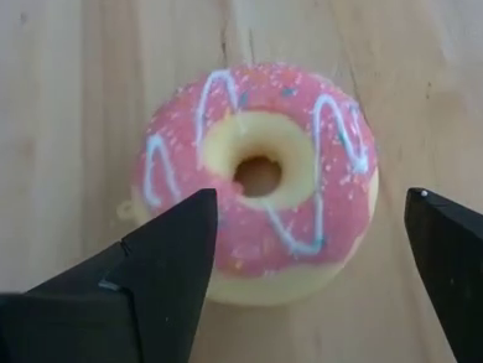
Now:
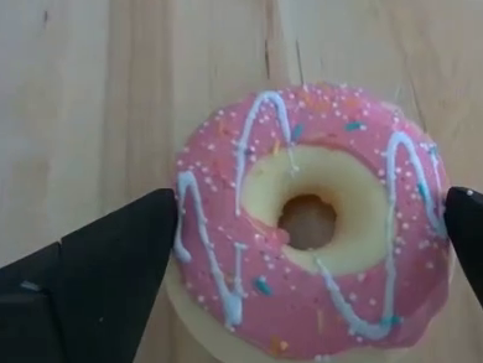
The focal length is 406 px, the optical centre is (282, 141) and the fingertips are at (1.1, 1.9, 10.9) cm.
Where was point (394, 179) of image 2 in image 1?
[319, 130]
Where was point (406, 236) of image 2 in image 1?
[329, 175]
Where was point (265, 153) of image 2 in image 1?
[218, 118]
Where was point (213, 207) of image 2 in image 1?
[178, 163]
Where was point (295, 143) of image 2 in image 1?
[241, 108]
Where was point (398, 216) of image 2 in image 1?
[322, 159]
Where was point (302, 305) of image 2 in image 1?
[251, 235]
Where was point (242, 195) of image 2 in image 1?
[201, 152]
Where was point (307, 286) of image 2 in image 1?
[254, 221]
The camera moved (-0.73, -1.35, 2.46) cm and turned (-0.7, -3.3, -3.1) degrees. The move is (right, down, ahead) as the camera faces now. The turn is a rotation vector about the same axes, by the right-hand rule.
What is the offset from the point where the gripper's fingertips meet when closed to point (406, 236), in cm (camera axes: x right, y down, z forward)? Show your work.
Match in image 1: (329, 175)
Lens distortion: small
Without the rotation = (329, 175) rotated by (0.7, 3.3, 3.1) degrees = (351, 173)
Shift in y = 173 - 236 = -63 px
Pixels from centre = 173 - 141 = 32 px
Depth = (focal length · move down - pixels from centre · move ahead) / shift = (406 · (-1.35) - 32 · 2.46) / (-63) = (-548.1 - 78.72) / (-63) = -626.82 / (-63) = 9.9 cm
Right of the camera = (x - centre x) · depth / focal length = (406 - 282) · 9.9 / 406 = 3.0 cm
Down from the camera = (y - centre y) · depth / focal length = (236 - 141) · 9.9 / 406 = 2.3 cm
From the fingertips = (right, down, depth) - fingertips = (3.0, 2.3, 9.9) - (1.1, 1.9, 10.9) = (1.9, 0.4, -1.0) cm
Would the fingertips close on that exact spot? maybe
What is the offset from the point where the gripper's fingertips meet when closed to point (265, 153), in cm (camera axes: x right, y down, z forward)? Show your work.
Match in image 1: (218, 118)
Lens distortion: small
Without the rotation = (218, 118) rotated by (0.7, 3.3, 3.1) degrees = (243, 110)
Shift in y = 110 - 153 = -43 px
Pixels from centre = 110 - 141 = -31 px
Depth = (focal length · move down - pixels from centre · move ahead) / shift = (406 · (-1.35) - (-31) · 2.46) / (-43) = (-548.1 - (-76.26)) / (-43) = -471.84 / (-43) = 11.0 cm
Right of the camera = (x - centre x) · depth / focal length = (265 - 282) · 11.0 / 406 = -0.5 cm
Down from the camera = (y - centre y) · depth / focal length = (153 - 141) · 11.0 / 406 = 0.3 cm
From the fingertips = (right, down, depth) - fingertips = (-0.5, 0.3, 11.0) - (1.1, 1.9, 10.9) = (-1.6, -1.6, 0.1) cm
Would the fingertips close on that exact spot? maybe
